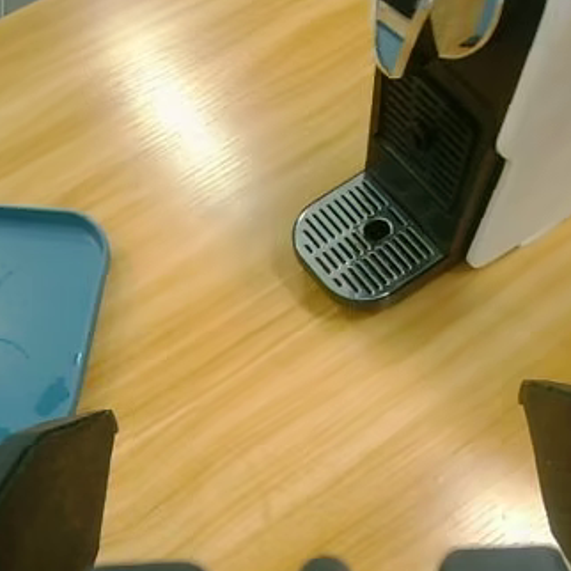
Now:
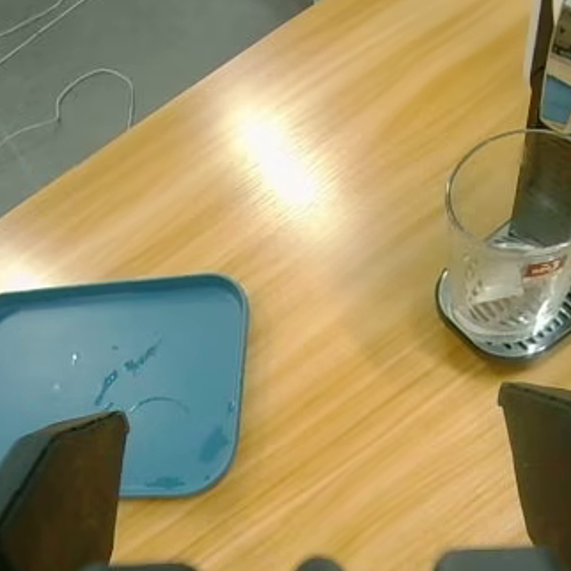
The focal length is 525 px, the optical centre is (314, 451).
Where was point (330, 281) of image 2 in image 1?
[192, 214]
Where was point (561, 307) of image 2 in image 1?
[402, 256]
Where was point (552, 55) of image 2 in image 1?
[380, 2]
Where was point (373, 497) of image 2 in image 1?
[224, 429]
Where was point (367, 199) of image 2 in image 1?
[234, 135]
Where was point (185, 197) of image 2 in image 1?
[38, 109]
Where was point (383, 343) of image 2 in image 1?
[242, 281]
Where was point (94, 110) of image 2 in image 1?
out of view
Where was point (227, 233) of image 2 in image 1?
[84, 152]
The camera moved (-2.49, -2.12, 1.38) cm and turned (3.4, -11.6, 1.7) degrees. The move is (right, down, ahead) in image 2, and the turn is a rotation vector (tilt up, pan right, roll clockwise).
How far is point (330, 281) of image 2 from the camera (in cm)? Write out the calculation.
Match in image 1: (192, 214)
Lens distortion: small
Without the rotation = (192, 214) rotated by (-3.4, 11.6, -1.7) degrees = (296, 258)
Shift in x = 296 - 330 = -34 px
Pixels from centre = 296 - 314 = -18 px
Depth = (focal length · move right - pixels from centre · move ahead) / shift = (525 · (-2.49) - (-18) · 1.38) / (-34) = (-1307.25 - (-24.84)) / (-34) = -1282.41 / (-34) = 37.7 cm
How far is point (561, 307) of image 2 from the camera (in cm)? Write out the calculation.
Match in image 1: (402, 256)
Lens distortion: small
Without the rotation = (402, 256) rotated by (-3.4, 11.6, -1.7) degrees = (508, 277)
Shift in x = 508 - 561 = -53 px
Pixels from centre = 508 - 314 = 194 px
Depth = (focal length · move right - pixels from centre · move ahead) / shift = (525 · (-2.49) - 194 · 1.38) / (-53) = (-1307.25 - 267.72) / (-53) = -1574.97 / (-53) = 29.7 cm
